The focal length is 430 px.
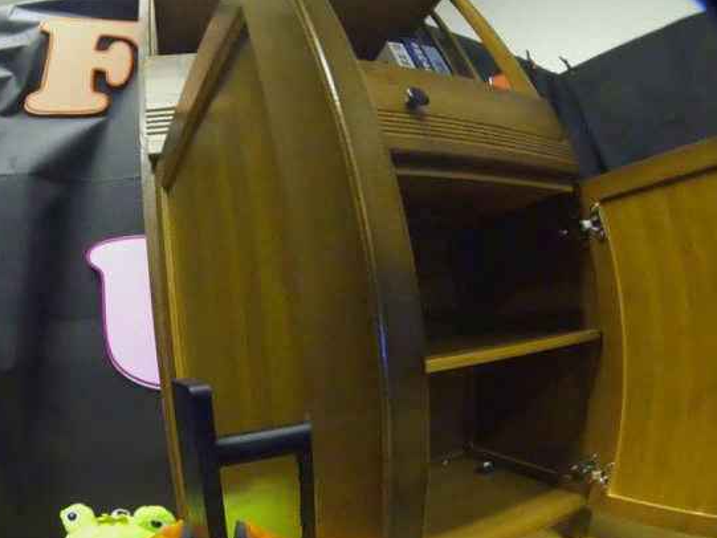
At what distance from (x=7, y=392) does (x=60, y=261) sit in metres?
0.257

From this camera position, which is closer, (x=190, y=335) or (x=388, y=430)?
(x=388, y=430)

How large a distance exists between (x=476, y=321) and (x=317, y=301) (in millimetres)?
700

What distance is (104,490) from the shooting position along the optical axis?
0.499 m

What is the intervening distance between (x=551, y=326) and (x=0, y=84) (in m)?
1.066

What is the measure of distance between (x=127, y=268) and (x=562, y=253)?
664mm

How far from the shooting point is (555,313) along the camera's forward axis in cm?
59.8

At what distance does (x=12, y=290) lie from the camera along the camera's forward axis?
47.1 centimetres

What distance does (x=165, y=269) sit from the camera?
0.314 metres

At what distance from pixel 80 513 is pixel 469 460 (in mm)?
717

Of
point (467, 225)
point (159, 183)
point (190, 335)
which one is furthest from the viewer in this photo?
point (467, 225)

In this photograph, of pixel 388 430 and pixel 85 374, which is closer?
pixel 388 430

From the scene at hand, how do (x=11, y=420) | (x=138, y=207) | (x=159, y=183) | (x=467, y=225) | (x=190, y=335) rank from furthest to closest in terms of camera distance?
(x=467, y=225), (x=138, y=207), (x=11, y=420), (x=159, y=183), (x=190, y=335)

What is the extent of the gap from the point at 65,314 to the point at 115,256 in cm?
13.6

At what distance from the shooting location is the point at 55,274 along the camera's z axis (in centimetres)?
54.1

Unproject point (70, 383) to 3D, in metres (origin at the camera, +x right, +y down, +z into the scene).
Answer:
(-0.437, 0.196, 0.519)

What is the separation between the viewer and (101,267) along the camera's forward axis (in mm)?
577

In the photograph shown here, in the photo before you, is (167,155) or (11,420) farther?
(11,420)

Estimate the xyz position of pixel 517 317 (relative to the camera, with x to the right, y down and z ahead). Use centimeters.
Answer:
(27.5, 7.9, 68.3)

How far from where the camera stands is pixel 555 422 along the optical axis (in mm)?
596

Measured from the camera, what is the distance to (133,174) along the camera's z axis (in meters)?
0.638

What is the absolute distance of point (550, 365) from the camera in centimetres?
61.9

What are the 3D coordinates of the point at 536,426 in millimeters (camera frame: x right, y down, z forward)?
(326, 277, 642)
